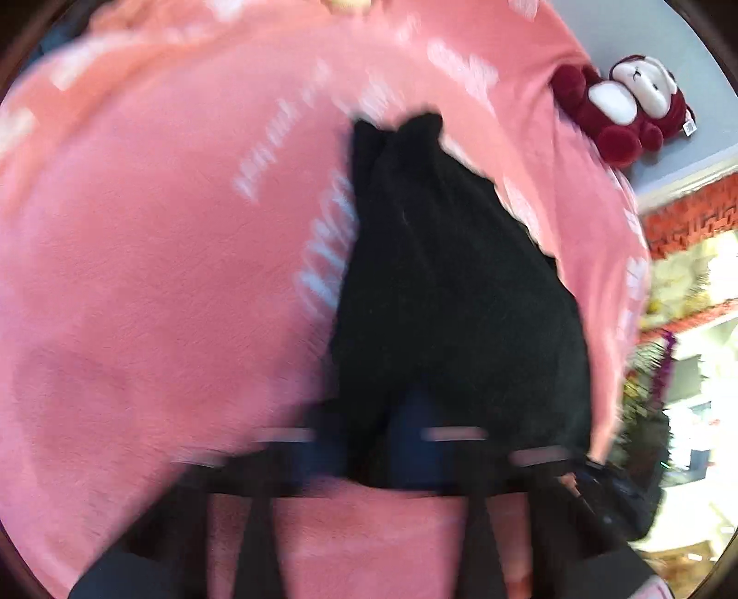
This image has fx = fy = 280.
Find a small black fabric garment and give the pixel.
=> [443, 285]
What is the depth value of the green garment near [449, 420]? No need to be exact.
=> I'd need a view that shows the green garment, and this one doesn't.
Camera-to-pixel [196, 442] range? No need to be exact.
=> 9 cm.
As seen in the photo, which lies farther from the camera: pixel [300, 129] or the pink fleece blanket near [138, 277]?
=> Pixel [300, 129].
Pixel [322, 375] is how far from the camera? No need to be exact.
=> 13 cm.
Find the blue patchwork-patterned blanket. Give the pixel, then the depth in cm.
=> This image doesn't seem to have a blue patchwork-patterned blanket in it.
